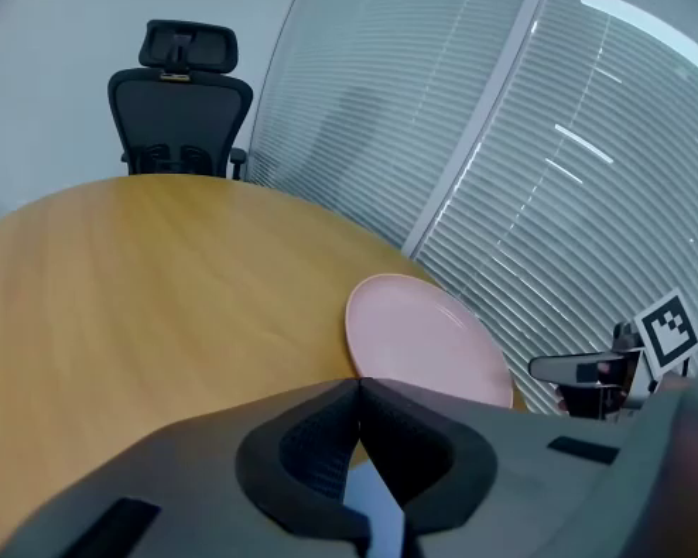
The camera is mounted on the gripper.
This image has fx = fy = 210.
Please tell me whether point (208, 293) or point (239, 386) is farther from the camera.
Of point (208, 293) and point (239, 386), the one with the larger depth is point (208, 293).

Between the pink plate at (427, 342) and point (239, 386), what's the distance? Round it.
The actual distance between the pink plate at (427, 342) and point (239, 386) is close to 0.24 m.

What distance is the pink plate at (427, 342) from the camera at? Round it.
The pink plate at (427, 342) has a depth from the camera of 0.28 m.

